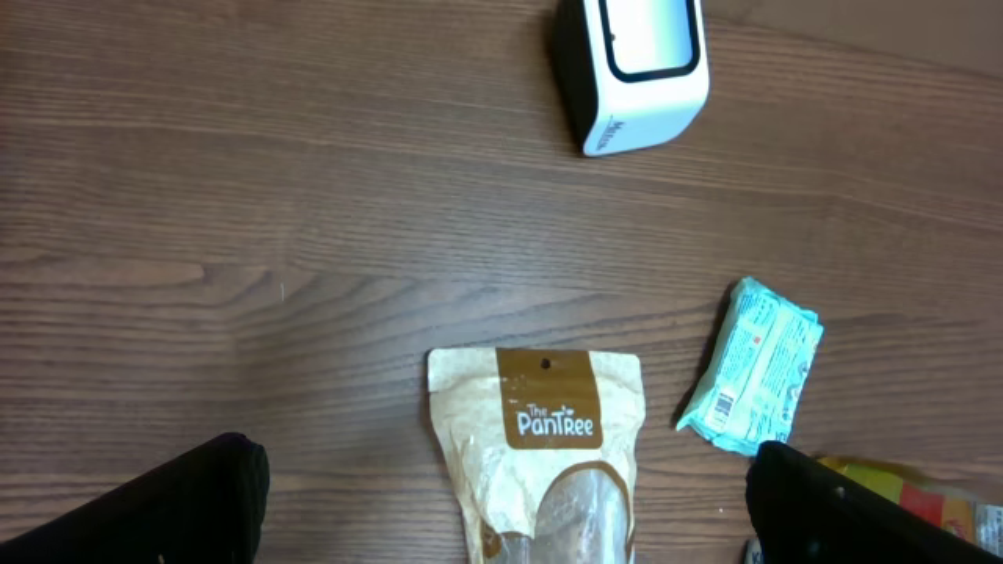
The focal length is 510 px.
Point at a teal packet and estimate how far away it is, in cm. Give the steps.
Location: (743, 404)
Endpoints: (725, 448), (787, 301)
Size in the image = √((787 - 725)² + (448 - 301)²) = 160 px
Physical size ≈ 11.8 cm
Distance from the camera = focal length × physical size / size in the image = 510 × 11.8 / 160 = 37.6 cm
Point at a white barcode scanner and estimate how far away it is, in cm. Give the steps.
Location: (629, 46)
Endpoints: (558, 78), (709, 78)
Size in the image = 709 - 558 = 151 px
Physical size ≈ 10.7 cm
Distance from the camera = focal length × physical size / size in the image = 510 × 10.7 / 151 = 36.1 cm
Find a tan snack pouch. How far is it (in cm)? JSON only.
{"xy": [538, 409], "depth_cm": 31.5}
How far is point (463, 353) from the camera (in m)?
0.328
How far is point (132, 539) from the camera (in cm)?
6.5
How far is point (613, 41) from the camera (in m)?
0.328
